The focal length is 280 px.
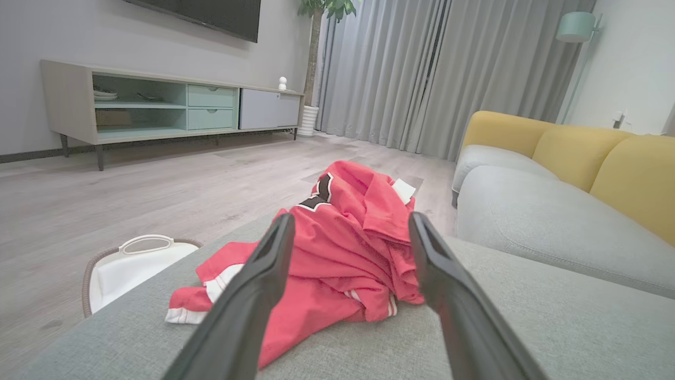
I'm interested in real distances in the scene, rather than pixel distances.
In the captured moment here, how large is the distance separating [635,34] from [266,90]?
110.86 inches

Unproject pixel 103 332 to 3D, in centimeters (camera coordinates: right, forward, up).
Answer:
(-20.1, 23.8, -12.2)

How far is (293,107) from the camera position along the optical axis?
9.533ft

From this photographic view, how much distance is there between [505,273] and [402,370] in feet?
0.795

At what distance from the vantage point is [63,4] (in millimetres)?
1370

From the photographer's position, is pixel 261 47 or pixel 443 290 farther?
pixel 261 47

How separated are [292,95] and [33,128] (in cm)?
188.8

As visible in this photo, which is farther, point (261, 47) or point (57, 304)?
point (261, 47)

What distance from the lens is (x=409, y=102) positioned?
3.611 meters

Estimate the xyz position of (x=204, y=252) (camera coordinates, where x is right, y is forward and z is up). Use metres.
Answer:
(-0.175, 0.373, -0.083)

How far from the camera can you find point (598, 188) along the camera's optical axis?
1.303 m

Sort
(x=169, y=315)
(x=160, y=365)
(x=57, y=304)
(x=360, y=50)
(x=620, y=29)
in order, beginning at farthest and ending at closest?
1. (x=360, y=50)
2. (x=620, y=29)
3. (x=57, y=304)
4. (x=169, y=315)
5. (x=160, y=365)

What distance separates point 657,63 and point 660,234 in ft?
4.728

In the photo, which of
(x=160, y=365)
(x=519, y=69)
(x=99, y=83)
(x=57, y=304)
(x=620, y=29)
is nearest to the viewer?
(x=160, y=365)

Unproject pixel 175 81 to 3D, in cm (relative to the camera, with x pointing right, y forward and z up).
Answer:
(-96.0, 170.9, 64.3)

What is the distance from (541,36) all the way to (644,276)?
3441 mm

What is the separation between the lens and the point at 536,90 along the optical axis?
10.079 feet

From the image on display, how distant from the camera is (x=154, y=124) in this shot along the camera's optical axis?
1.850m

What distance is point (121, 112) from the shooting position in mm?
1695

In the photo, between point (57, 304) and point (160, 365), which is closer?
point (160, 365)

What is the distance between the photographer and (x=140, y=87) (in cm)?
177.7

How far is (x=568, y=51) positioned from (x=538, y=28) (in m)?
0.404

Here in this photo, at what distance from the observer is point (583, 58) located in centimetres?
271.1
